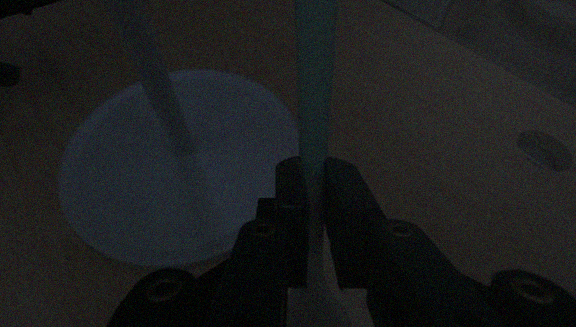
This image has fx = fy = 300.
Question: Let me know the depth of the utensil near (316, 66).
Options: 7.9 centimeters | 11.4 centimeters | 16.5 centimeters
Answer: 7.9 centimeters

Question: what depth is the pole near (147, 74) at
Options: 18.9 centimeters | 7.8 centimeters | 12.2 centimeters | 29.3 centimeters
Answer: 18.9 centimeters

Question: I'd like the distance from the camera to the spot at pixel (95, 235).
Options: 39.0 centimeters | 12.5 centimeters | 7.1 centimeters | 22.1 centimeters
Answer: 22.1 centimeters

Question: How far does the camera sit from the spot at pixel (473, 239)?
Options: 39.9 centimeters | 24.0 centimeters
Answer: 24.0 centimeters

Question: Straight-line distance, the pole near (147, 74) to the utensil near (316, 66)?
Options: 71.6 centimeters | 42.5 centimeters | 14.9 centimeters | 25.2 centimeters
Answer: 14.9 centimeters

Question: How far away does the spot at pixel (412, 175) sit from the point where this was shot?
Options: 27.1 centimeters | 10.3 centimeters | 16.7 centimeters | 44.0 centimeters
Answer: 27.1 centimeters

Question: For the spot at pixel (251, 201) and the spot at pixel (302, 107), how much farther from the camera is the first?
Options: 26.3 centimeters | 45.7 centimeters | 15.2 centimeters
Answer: 15.2 centimeters

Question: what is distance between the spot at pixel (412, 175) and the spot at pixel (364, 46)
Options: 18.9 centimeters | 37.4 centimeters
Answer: 18.9 centimeters

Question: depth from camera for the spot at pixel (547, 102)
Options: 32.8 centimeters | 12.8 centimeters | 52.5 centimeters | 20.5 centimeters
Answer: 32.8 centimeters

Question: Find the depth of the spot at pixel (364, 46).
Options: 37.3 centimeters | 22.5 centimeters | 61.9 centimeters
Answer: 37.3 centimeters

